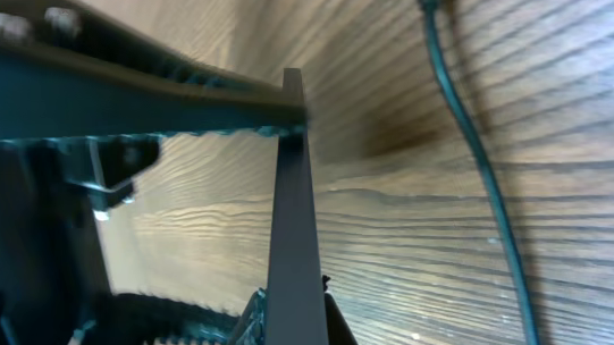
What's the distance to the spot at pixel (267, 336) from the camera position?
6.8 cm

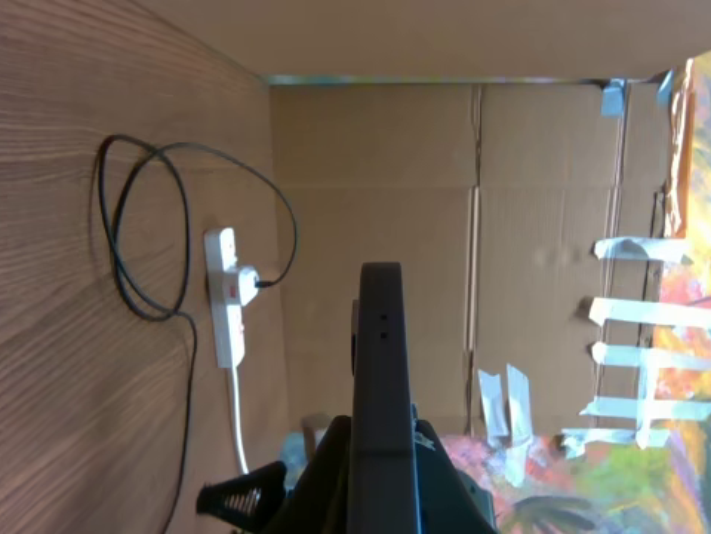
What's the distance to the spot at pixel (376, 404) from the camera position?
7.8 cm

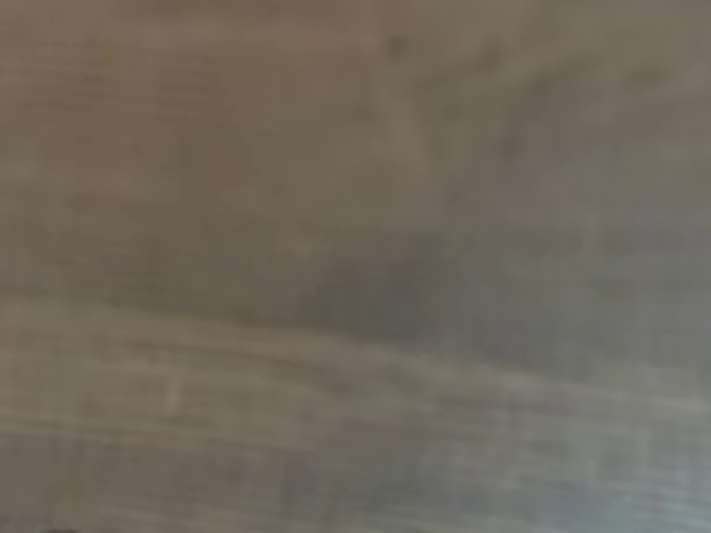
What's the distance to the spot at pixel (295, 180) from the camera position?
36.6 cm

